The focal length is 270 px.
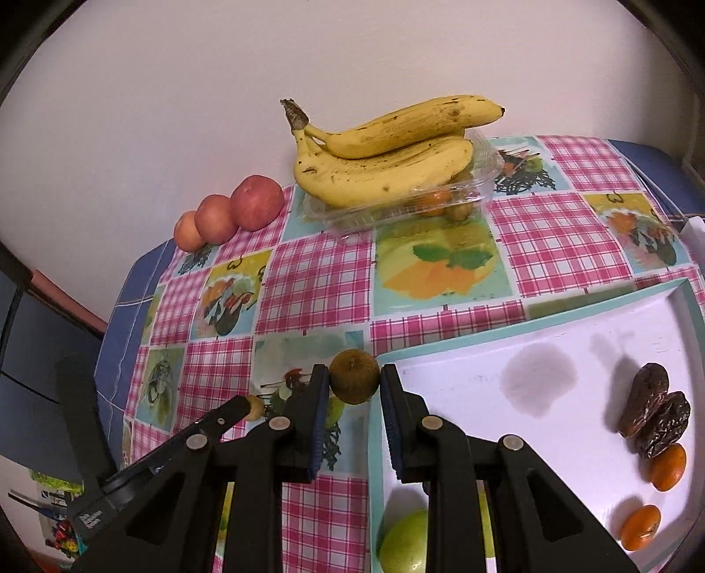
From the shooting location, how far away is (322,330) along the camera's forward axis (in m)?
0.238

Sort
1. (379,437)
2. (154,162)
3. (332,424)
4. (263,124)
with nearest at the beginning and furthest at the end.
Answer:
(379,437)
(332,424)
(263,124)
(154,162)

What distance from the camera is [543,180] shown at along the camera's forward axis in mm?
228

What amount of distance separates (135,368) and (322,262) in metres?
0.383

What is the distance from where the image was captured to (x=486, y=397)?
161 millimetres

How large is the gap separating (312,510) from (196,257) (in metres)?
0.421

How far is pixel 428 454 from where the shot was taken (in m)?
0.066

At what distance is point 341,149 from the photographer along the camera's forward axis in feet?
0.761

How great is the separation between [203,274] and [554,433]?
456 millimetres

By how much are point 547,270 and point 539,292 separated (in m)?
0.024

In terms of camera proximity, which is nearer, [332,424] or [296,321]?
[332,424]

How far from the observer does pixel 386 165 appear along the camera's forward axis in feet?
0.732

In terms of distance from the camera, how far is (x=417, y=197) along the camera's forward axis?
0.700 ft

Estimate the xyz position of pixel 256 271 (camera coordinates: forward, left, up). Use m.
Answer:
(0.316, 0.116, 0.038)

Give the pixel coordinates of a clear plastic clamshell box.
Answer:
(458,199)

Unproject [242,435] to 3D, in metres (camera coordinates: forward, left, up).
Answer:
(0.221, 0.104, -0.126)

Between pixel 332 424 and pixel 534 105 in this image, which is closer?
pixel 332 424

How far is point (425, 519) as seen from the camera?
119 mm
